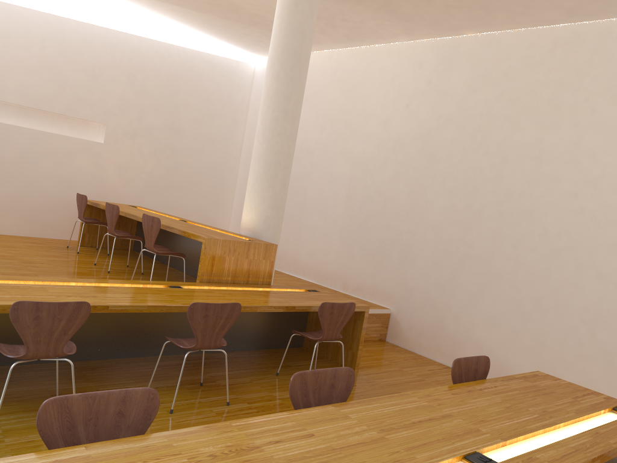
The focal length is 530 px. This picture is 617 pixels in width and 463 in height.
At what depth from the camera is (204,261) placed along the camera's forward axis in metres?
4.49

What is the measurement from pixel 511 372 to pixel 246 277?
2.63 meters

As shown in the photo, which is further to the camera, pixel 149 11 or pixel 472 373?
pixel 149 11

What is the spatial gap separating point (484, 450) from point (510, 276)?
3.33 meters

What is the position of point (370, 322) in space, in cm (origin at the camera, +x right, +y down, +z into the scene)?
(69, 101, 593)

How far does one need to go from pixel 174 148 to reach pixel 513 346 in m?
5.50

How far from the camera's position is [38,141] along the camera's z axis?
6857mm

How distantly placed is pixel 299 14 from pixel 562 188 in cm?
300

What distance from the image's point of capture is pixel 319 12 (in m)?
6.00

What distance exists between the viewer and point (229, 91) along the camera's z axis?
27.9 ft

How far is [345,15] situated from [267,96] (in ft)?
4.69

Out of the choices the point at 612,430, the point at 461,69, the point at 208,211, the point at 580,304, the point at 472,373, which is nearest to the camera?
the point at 612,430

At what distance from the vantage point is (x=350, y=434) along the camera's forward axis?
194 cm

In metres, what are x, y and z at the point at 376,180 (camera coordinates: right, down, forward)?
(0.83, -0.62, 6.50)

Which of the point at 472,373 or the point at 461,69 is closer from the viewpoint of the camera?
the point at 472,373

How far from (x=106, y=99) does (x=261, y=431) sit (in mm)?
6569

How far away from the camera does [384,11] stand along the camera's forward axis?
5.55 m

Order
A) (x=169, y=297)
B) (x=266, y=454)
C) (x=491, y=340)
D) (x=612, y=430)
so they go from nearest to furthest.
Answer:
(x=266, y=454), (x=612, y=430), (x=169, y=297), (x=491, y=340)

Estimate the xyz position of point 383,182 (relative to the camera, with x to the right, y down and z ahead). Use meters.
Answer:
(0.90, -0.59, 6.41)

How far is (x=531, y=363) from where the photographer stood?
15.9ft

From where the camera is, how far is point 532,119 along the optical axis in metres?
5.08

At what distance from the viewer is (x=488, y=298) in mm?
5237
